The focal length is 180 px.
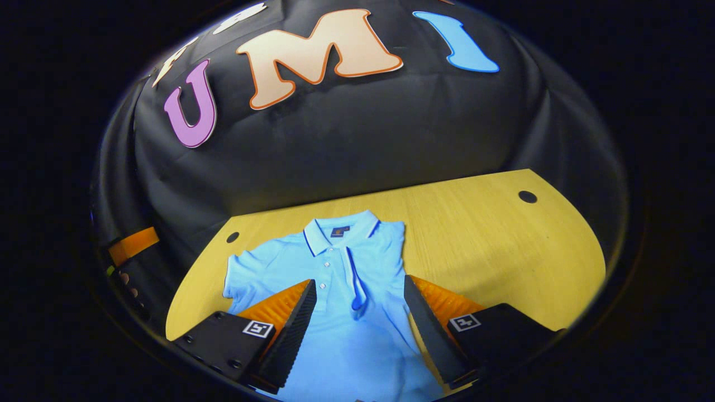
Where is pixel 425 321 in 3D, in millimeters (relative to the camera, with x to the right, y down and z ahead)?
(41, 80, 80)

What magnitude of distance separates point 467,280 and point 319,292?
23.8 centimetres

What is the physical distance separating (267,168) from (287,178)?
0.066m

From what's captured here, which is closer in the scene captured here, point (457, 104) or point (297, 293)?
point (297, 293)

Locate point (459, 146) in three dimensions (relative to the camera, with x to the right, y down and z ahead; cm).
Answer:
(25.6, -16.9, 37.6)

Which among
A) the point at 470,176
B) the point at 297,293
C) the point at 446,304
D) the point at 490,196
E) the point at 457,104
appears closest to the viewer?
the point at 446,304

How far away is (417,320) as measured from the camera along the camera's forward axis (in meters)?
0.095

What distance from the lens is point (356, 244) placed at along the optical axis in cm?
33.6

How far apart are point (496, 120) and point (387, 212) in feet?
1.372

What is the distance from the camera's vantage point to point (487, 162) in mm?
398

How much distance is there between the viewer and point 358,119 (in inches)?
13.64

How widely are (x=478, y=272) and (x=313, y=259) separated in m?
0.298

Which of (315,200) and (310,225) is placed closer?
(310,225)

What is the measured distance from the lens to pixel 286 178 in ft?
1.493

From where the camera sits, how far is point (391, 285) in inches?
9.53

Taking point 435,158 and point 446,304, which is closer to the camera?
point 446,304

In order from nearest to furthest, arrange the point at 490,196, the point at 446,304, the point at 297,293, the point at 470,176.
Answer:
the point at 446,304 < the point at 297,293 < the point at 490,196 < the point at 470,176

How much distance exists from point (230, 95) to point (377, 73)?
0.357 metres

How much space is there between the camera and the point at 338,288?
0.846 feet

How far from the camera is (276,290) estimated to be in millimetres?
274

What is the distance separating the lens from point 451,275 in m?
0.232

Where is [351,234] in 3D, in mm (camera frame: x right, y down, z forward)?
(-15, 67, 362)

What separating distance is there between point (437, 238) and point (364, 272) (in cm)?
14.9
